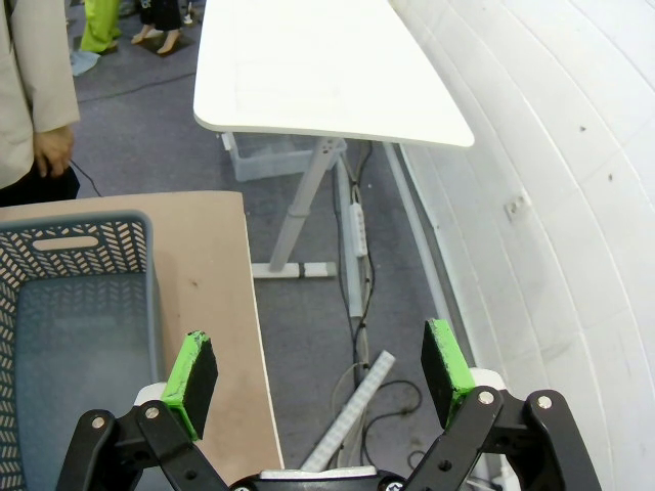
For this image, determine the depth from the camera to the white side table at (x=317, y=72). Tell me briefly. Approximately 0.729 m.
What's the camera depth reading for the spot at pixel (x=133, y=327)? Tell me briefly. Somewhere near 0.392 m.
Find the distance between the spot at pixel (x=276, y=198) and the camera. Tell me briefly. Roughly 1.638 m from the viewpoint.
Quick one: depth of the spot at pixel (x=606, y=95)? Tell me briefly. 0.816 m, roughly.
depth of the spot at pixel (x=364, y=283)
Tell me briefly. 1.559 m or so.
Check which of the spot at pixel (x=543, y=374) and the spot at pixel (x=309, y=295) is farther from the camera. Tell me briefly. The spot at pixel (x=309, y=295) lies farther out.
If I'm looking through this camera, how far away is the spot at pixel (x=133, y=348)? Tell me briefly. I'd say 0.382 m.
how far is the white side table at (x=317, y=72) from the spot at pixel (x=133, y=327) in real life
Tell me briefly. I get 0.617 m.
